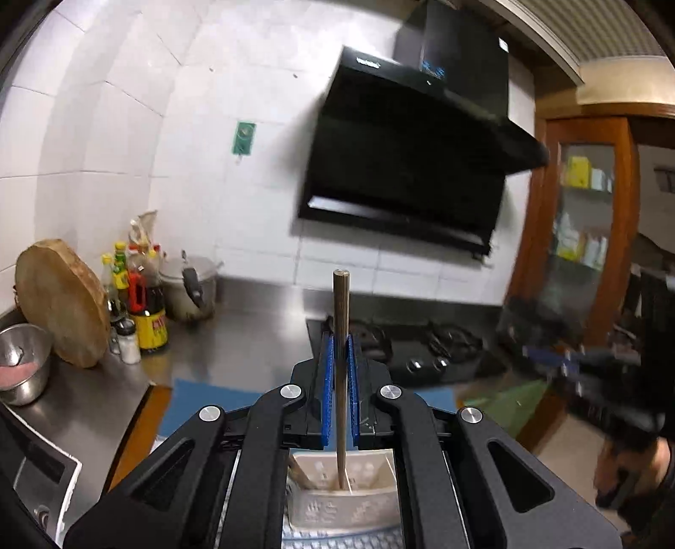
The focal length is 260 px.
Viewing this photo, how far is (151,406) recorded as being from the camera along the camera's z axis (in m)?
0.401

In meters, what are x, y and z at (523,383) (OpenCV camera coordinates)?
(0.733, 0.434, 0.780)

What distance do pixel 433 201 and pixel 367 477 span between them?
3.147 feet

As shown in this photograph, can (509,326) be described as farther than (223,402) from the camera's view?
Yes

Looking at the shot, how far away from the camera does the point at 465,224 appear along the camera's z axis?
1.043 metres

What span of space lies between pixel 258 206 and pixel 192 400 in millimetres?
707

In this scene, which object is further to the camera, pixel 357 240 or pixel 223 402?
pixel 357 240

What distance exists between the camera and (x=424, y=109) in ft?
2.239

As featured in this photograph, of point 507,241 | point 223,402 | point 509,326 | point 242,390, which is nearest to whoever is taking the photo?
point 223,402

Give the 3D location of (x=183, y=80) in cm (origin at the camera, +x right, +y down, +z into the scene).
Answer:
(-62.8, -78.1, 69.9)

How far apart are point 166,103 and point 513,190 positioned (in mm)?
1682

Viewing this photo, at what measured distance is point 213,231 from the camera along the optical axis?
91.4 cm

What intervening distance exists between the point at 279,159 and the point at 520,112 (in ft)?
4.348

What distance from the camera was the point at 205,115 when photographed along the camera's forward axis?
0.776 meters

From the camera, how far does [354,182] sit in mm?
894

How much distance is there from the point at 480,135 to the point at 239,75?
94.2cm

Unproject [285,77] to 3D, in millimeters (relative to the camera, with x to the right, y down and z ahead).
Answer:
(-205, -763, 793)

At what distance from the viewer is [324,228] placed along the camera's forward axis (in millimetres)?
999

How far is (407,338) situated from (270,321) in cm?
53.9

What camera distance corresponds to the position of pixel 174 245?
89.2 cm

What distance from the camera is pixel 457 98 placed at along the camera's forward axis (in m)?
0.612

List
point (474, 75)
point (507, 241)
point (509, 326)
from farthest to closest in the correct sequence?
1. point (507, 241)
2. point (509, 326)
3. point (474, 75)

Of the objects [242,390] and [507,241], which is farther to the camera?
[507,241]
